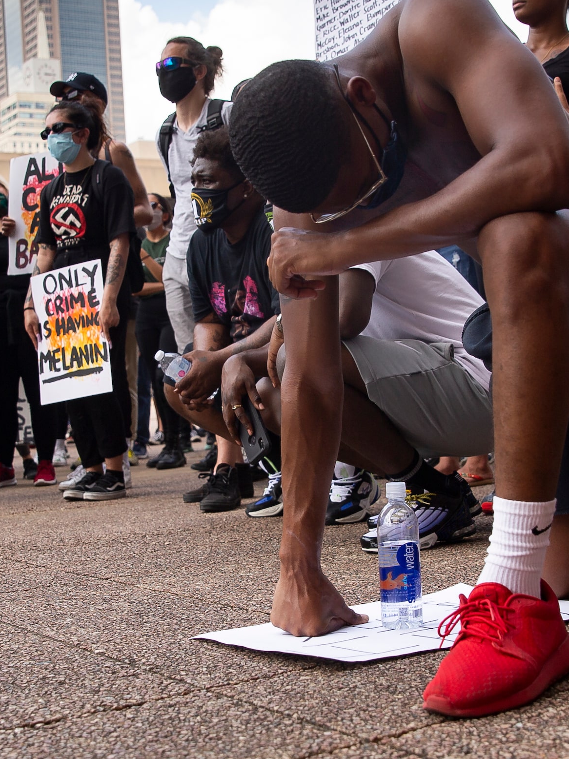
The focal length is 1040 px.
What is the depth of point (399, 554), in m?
1.988
